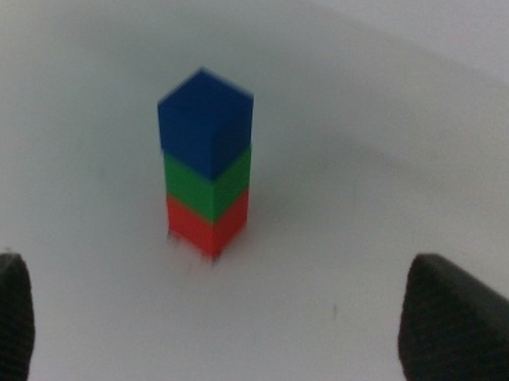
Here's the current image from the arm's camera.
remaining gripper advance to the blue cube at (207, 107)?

30.5 centimetres

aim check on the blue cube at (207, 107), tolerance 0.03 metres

no

